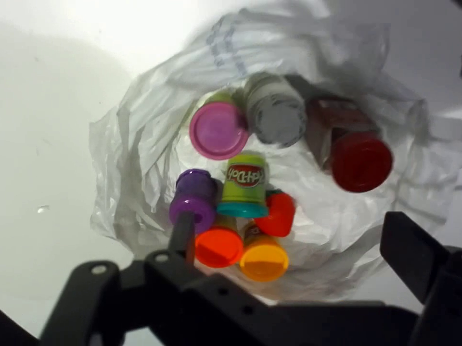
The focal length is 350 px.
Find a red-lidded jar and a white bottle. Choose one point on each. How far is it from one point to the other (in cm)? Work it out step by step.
Red-lidded jar: at (361, 163), depth: about 25.1 cm
White bottle: at (277, 115), depth: about 25.7 cm
Gap in the image plane: about 6.9 cm
Depth gap = 25.7 - 25.1 = 0.6 cm
Straight-line distance = sqrt(gap in the image plane^2 + depth gap^2) = sqrt(6.9^2 + 0.6^2) = 6.9 cm
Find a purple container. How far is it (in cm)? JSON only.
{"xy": [195, 192], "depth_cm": 33.6}
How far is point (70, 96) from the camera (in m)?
0.338
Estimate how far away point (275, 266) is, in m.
0.372
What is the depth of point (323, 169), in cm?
28.1
